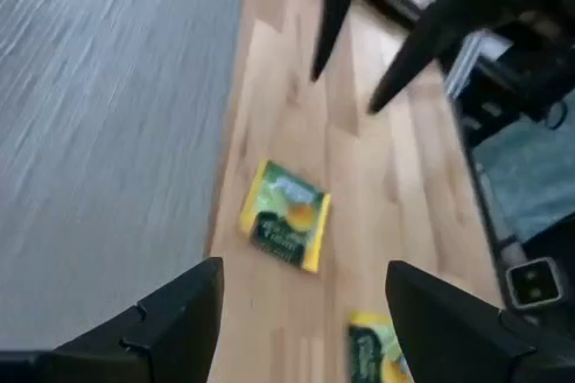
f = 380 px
Straight-line distance, gripper fingertips to the yellow-green tea packet at pixel <285, 209>? Answer: Approximately 18.0 cm
